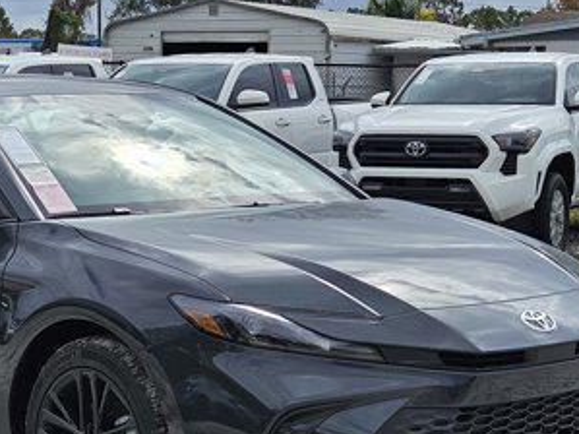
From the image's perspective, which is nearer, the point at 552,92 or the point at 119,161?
the point at 119,161

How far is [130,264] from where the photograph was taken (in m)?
4.80

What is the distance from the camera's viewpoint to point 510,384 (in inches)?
182

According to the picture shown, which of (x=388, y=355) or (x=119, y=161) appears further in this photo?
(x=119, y=161)

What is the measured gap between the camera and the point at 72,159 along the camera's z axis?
553cm

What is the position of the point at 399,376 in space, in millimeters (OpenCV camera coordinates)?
(305, 443, 4469)

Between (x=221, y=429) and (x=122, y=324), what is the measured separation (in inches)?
18.2

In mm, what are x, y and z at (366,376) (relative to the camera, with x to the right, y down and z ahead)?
(214, 442, 4458)

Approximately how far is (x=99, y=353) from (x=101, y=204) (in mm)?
749

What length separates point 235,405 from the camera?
14.6 feet

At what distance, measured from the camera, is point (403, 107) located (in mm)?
14420

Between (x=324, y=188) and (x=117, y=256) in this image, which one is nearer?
(x=117, y=256)

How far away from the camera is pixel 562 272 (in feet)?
17.3

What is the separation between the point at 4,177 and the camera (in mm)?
5314

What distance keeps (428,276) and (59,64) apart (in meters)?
14.3

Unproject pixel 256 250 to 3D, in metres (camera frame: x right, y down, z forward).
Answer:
(-0.10, 0.10, 4.90)

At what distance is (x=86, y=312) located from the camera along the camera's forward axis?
15.7 ft

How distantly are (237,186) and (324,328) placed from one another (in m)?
1.38

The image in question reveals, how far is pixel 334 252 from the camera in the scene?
496 cm

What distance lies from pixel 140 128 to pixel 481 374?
1912 mm

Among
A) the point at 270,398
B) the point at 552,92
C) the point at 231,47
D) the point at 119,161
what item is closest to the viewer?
the point at 270,398

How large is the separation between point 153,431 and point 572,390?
1252 mm

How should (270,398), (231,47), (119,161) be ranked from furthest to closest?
1. (231,47)
2. (119,161)
3. (270,398)
